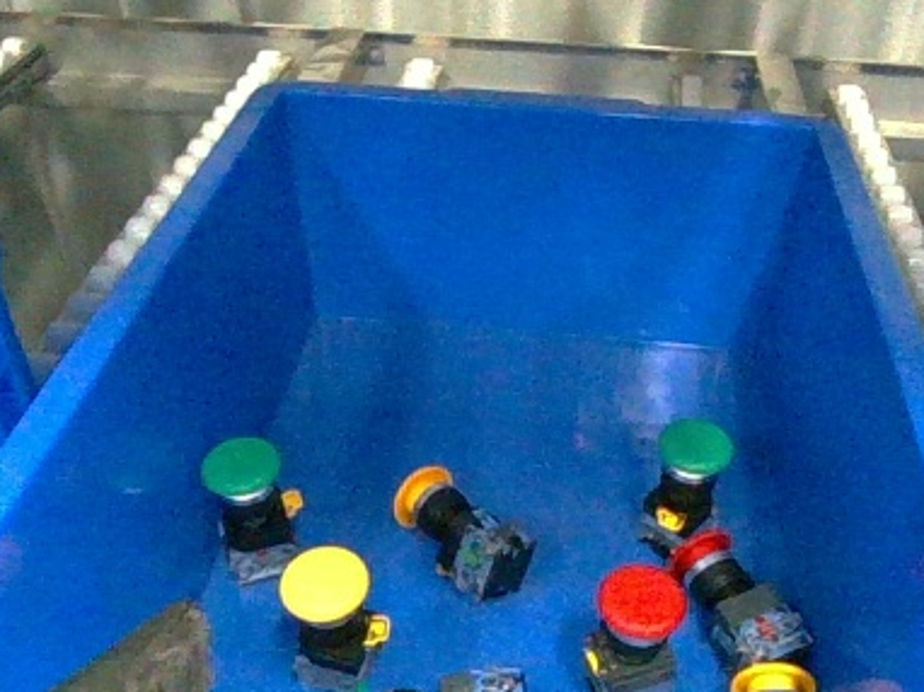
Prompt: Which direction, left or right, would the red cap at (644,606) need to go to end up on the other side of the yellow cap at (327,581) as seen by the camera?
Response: left

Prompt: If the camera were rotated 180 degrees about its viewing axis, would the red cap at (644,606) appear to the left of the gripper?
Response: yes

